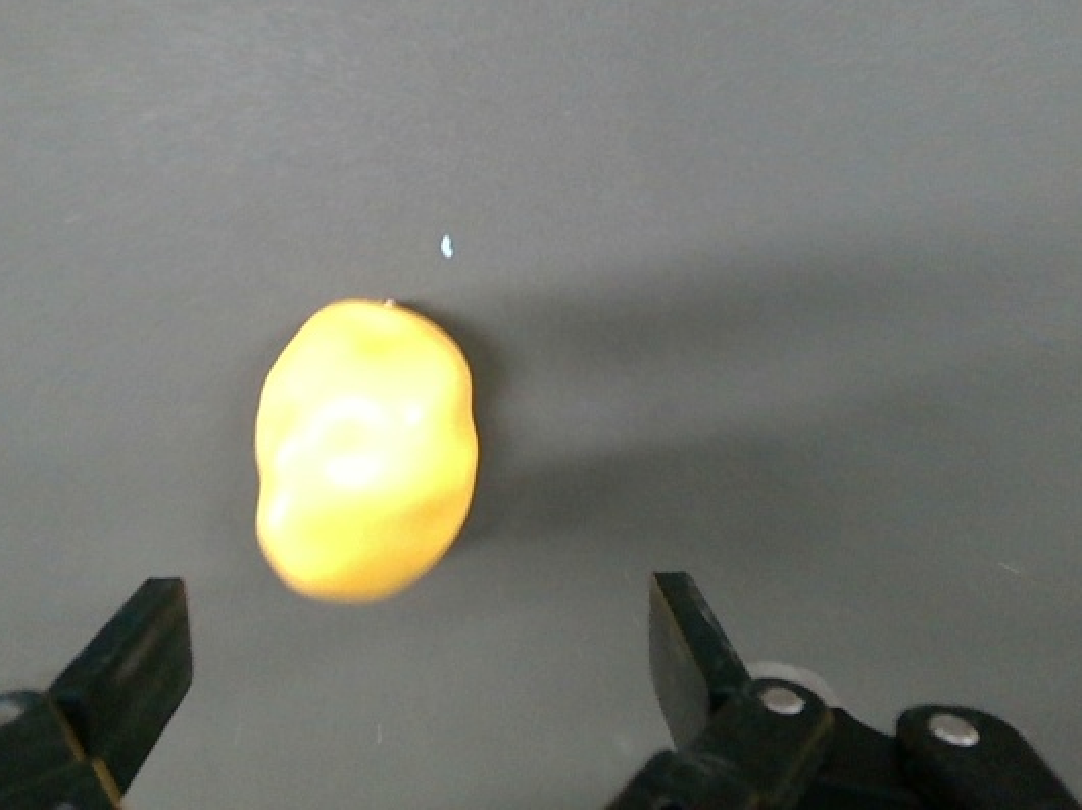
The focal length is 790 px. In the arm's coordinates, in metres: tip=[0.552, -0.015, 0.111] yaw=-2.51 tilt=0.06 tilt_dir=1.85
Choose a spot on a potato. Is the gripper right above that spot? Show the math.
Potato: pixel (366, 449)
Where the gripper would land: (442, 501)
Error right in the image ≈ -0.022 m
Error up in the image ≈ 0.017 m
Image right, in the arm's axes = (cos(yaw), sin(yaw)) = (cos(-2.51), sin(-2.51)) = (-0.807, -0.590)
Image up, in the arm's axes = (-sin(yaw), cos(yaw)) = (0.590, -0.807)
Move = error right × image right + error up × image up = -0.022 × (-0.807, -0.590) + 0.017 × (0.590, -0.807) = (0.028, -0.001) m
Goal = tip + move = (0.552, -0.015) + (0.028, -0.001) = (0.580, -0.016) m
Distance to move = √(0.028² + (-0.001)²) = 0.028 m
Lined up (within 0.02 m)? 0.028 ≥ 0.02, so no
